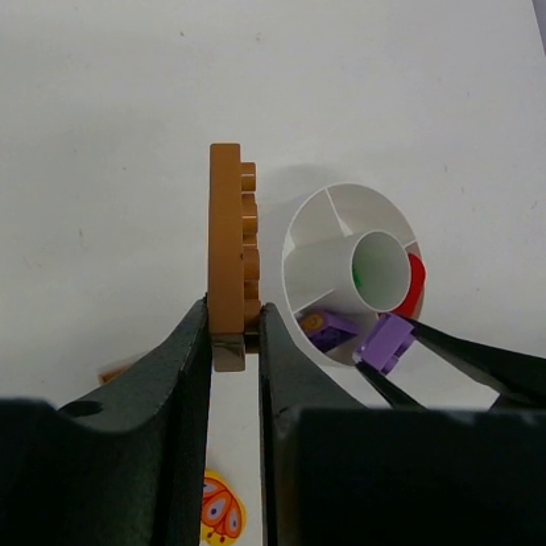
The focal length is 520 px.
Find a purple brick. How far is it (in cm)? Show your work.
Pixel: (388, 340)
Endpoints: (371, 364), (403, 319)
Apparent span = sqrt((403 - 371)^2 + (364 - 319)^2) = 55 px
True span: about 3.2 cm
Depth = focal length * true span / apparent span = 520 * 3.2 / 55 = 30.3 cm
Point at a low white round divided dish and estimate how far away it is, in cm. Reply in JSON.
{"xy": [335, 245], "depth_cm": 40.1}
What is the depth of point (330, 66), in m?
0.552
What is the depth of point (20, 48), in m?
0.393
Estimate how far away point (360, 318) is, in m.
0.411
